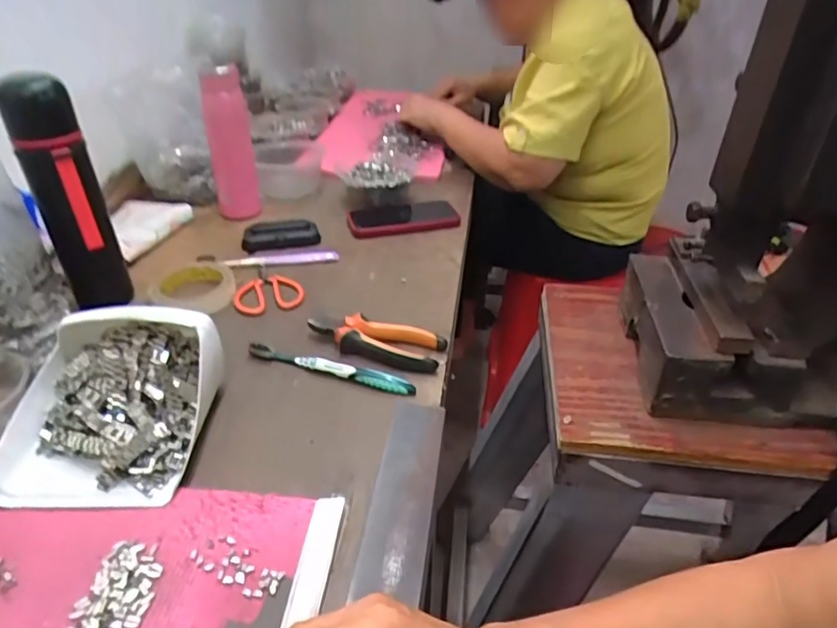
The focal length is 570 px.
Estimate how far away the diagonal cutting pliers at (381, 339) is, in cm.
61.9
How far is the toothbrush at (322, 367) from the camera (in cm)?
58.9
